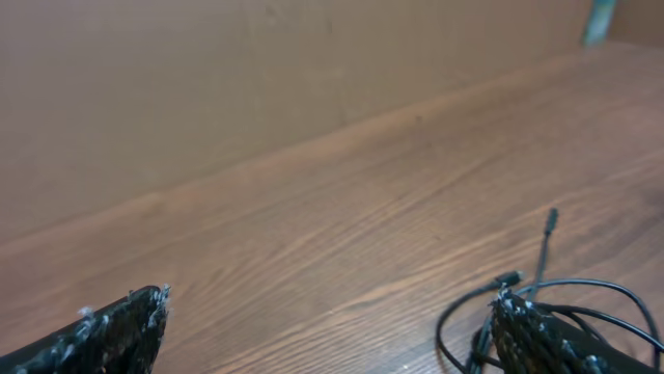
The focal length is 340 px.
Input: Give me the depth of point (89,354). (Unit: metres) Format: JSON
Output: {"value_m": 0.067}
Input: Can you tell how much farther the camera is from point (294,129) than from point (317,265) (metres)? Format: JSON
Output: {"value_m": 0.248}
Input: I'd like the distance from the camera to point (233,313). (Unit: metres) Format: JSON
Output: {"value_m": 0.364}
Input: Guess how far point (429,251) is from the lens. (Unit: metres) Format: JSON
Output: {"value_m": 0.391}
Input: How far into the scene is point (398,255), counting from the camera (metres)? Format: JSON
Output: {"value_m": 0.394}
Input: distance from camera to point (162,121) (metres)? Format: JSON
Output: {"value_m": 0.547}
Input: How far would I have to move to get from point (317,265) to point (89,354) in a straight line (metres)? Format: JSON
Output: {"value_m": 0.340}
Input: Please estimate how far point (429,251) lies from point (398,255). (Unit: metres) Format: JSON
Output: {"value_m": 0.035}
